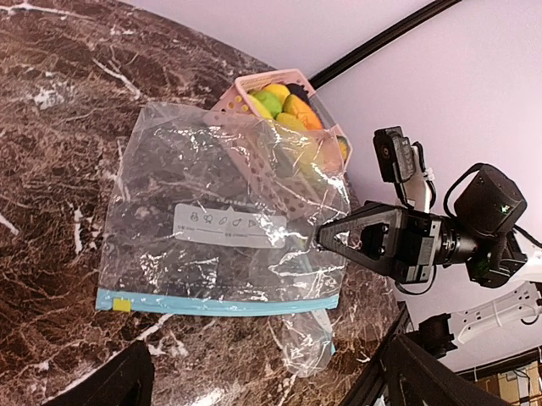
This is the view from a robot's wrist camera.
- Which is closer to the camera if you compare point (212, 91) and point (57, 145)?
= point (57, 145)
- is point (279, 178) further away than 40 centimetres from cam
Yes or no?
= no
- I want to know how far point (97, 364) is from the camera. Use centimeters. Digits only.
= 17.5
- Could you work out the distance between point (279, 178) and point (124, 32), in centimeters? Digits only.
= 32.2
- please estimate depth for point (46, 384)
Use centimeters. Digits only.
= 13.8
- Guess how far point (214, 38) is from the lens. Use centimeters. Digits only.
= 56.6
